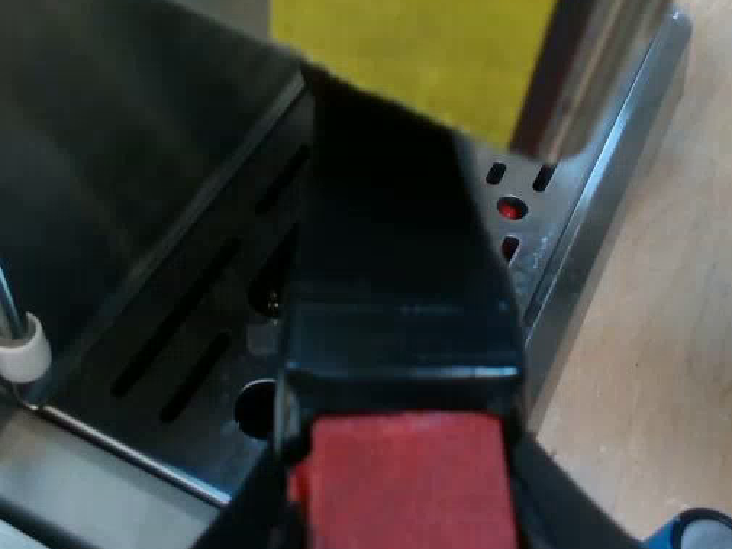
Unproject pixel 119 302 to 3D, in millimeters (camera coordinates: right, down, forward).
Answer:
(-74, 8, 265)

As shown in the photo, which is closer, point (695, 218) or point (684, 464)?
point (684, 464)

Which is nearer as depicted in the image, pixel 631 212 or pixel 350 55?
pixel 350 55

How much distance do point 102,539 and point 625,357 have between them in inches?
8.35

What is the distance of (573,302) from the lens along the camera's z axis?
29.4 centimetres

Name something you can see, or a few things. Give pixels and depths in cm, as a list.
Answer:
- black handle [392,257]: 10.3 cm
- drip tray [174,357]: 25.6 cm

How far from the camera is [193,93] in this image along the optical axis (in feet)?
0.845

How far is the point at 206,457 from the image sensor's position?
0.237 m

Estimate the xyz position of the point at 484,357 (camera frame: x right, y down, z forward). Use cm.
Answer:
(1.2, 0.9, 9.2)

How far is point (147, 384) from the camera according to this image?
249 mm

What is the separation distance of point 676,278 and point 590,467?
0.104 metres

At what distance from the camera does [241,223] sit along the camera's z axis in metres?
0.290

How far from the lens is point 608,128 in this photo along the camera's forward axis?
342 millimetres

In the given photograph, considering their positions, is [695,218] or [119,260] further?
[695,218]

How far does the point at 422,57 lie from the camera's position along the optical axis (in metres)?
0.080

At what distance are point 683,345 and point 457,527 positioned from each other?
295 millimetres

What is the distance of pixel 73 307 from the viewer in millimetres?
243
